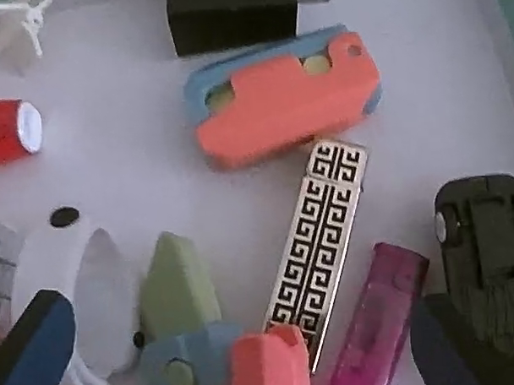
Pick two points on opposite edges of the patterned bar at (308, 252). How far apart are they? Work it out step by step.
Actual size ≈ 2.0 cm
Edge pixels: (284, 246), (345, 261)
Size in the image = √((345 − 284)² + (261 − 246)²) = 63 px
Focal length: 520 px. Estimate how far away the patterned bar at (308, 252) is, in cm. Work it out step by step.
Depth = focal length × actual size ÷ size in the image = 520 × 2.0 ÷ 63 = 16.5 cm
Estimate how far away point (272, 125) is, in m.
0.179
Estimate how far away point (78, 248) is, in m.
0.146
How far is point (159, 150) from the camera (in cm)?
20.2
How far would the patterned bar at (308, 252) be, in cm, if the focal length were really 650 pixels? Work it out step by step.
Depth = focal length × actual size ÷ size in the image = 650 × 2.0 ÷ 63 = 20.6 cm
